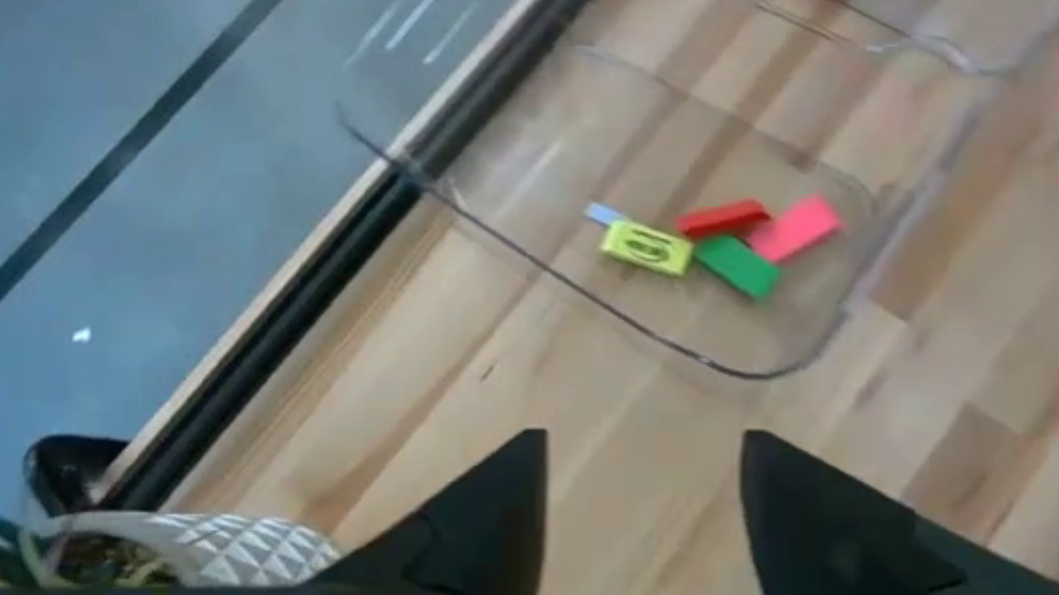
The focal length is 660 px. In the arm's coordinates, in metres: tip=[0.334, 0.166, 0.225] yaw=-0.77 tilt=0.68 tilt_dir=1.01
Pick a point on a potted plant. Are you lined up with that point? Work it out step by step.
Potted plant: pixel (98, 547)
Going straight down, the gripper lands at: (694, 528)
Gap right in the image ≈ -0.223 m
Gap up in the image ≈ -0.011 m
Image right, in the arm's axes = (cos(yaw), sin(yaw)) = (cos(-0.77), sin(-0.77)) = (0.718, -0.696)
Image up, in the arm's axes = (-sin(yaw), cos(yaw)) = (0.696, 0.718)
Move = gap right · image right + gap up · image up = -0.223 · (0.718, -0.696) + (-0.011) · (0.696, 0.718) = (-0.168, 0.147) m
Target = tip + move = (0.334, 0.166) + (-0.168, 0.147) = (0.166, 0.313) m
Length of the move = √((-0.168)² + 0.147²) = 0.223 m
Lined up (within 0.02 m)? 0.223 ≥ 0.02, so no
